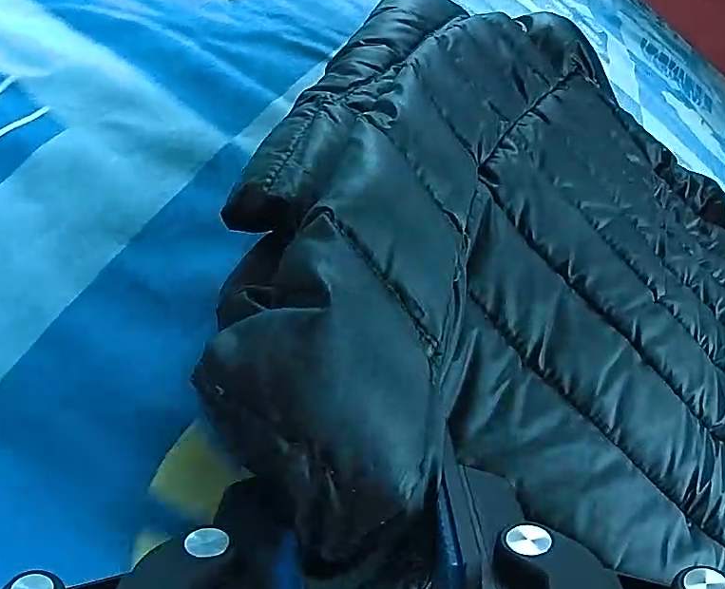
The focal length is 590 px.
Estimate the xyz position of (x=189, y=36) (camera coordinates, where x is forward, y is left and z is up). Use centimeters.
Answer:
(22.5, 7.5, 11.0)

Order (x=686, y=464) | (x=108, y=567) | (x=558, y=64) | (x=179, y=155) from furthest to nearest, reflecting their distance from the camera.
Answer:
(x=558, y=64), (x=179, y=155), (x=686, y=464), (x=108, y=567)

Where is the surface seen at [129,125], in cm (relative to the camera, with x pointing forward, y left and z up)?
(18.6, 8.1, 5.8)

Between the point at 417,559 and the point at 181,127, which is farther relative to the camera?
the point at 181,127

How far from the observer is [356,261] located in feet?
0.379

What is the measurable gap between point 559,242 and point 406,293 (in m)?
0.077

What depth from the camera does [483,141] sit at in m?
0.174

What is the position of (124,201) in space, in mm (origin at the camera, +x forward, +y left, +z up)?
(171, 75, 29)

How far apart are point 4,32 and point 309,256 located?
0.171 metres

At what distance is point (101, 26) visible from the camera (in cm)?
20.3

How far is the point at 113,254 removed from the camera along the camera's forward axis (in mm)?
160

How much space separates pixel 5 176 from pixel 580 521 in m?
0.189

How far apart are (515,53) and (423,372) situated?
0.557 feet

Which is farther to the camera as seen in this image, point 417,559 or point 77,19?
point 77,19

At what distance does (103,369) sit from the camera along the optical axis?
0.466 feet

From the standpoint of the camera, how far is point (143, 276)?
0.531ft

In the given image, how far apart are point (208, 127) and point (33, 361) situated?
0.110m

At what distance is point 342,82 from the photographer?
17.2 centimetres

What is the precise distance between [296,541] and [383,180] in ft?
0.270

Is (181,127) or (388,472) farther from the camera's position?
(181,127)

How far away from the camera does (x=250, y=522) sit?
0.086 m

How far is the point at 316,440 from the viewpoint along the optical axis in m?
0.093

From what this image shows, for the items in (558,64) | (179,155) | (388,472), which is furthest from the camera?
(558,64)
